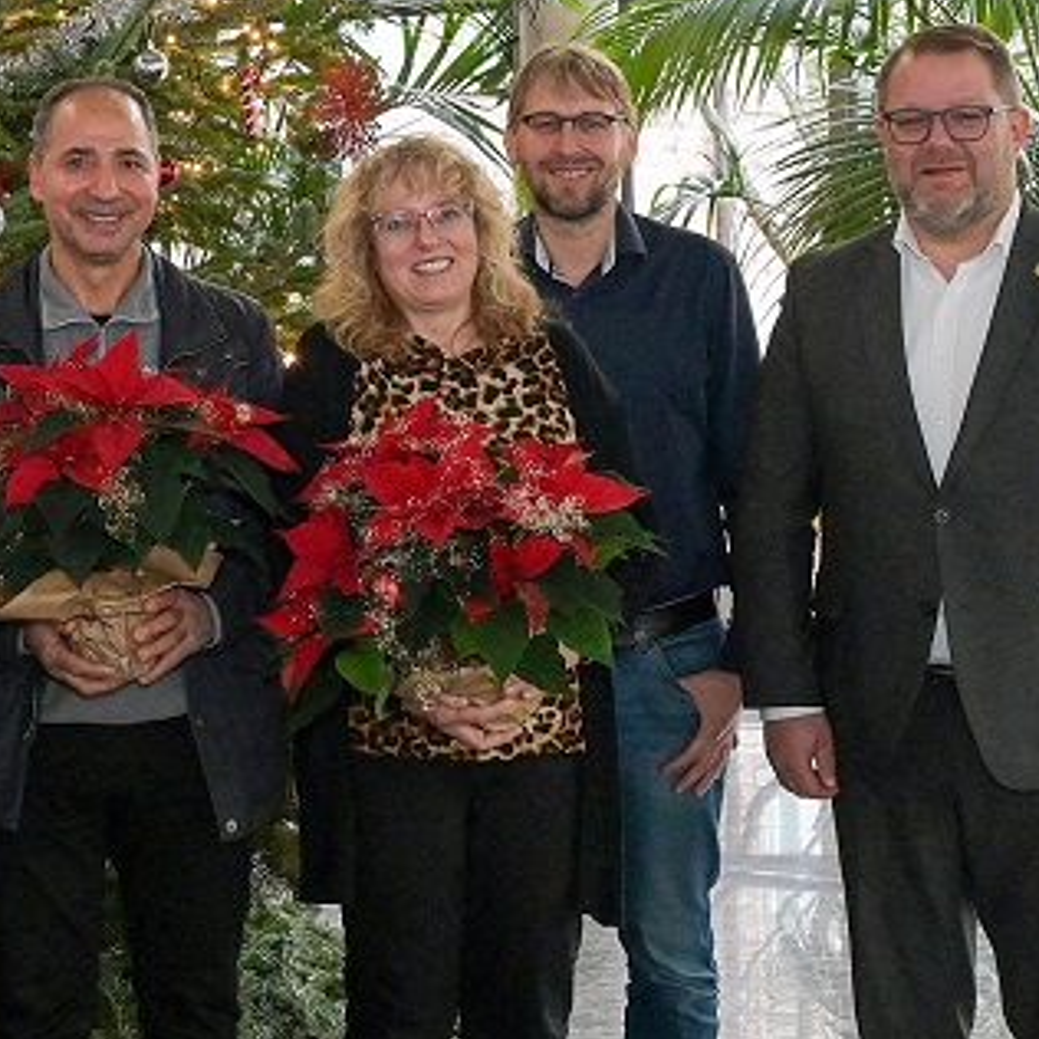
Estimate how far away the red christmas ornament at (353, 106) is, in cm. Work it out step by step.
Edges: (349, 54), (349, 157)
Actual size ≈ 16.5 cm
Apparent size = 157 - 54 = 103 px
Focal length ≈ 3120 px
Distance = focal length * actual size / apparent size = 3120 * 16.5 / 103 = 499.8 cm
